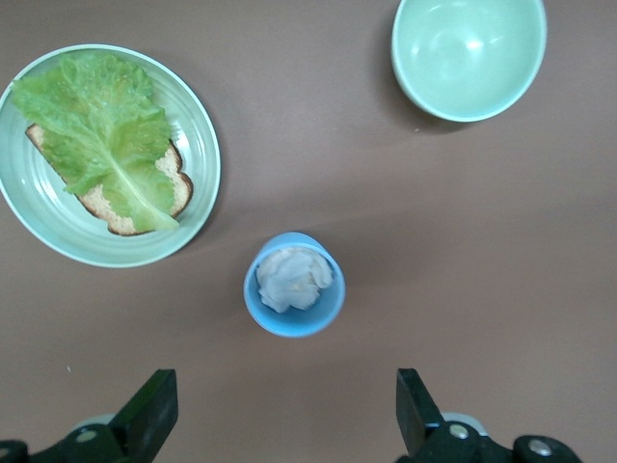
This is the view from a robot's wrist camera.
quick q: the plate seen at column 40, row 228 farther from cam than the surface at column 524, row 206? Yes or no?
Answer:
No
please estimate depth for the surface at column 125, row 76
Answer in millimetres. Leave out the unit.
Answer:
325
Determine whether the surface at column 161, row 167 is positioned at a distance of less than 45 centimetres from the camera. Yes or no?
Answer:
Yes
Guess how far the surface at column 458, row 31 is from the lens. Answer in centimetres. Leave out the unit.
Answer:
35.0
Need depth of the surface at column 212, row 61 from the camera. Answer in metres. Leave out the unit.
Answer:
0.352
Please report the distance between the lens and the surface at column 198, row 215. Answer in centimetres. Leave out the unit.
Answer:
36.5
